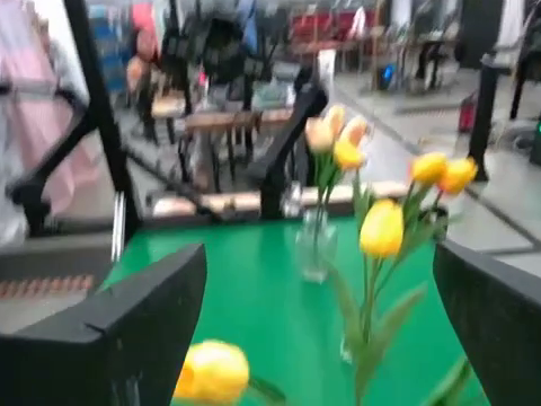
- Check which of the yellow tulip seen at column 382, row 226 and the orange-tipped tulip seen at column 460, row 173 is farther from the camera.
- The orange-tipped tulip is more distant.
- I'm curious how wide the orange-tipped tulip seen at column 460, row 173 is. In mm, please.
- Just about 31 mm.
